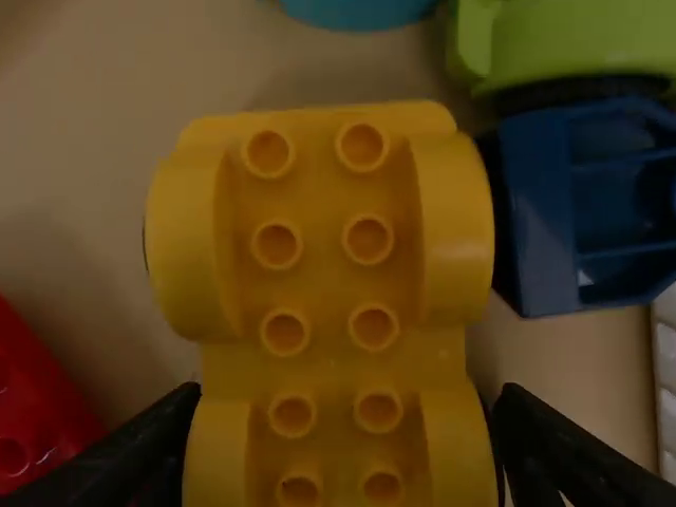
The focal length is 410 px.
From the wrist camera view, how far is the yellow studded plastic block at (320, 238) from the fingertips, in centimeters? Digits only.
4.5

